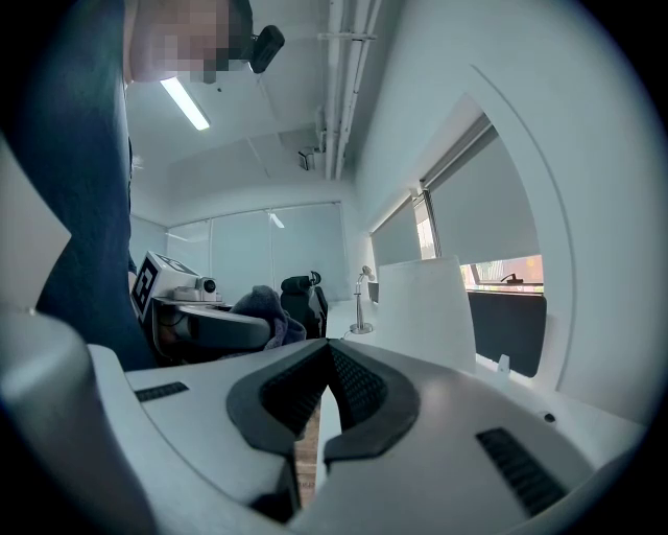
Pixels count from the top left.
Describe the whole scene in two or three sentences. A wide fisheye view shows a bright, white-walled room with pipes along the ceiling, a lit ceiling light and windows on the right with blinds partly lowered. A person in dark clothing with a blurred face stands on the left, near a box with a black-and-white marker pattern. In the foreground are the pale body and dark textured jaws of a gripper.
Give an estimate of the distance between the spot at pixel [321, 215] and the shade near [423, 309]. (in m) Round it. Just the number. 2.7
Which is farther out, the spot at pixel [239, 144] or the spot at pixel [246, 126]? spot at pixel [239, 144]
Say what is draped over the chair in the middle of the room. A greyish-purple cloth
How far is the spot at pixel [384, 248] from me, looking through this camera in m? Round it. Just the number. 2.0
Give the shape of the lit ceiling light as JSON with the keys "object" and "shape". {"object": "ceiling light", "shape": "long rectangle"}
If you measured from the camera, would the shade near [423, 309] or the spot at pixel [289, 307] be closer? shade near [423, 309]
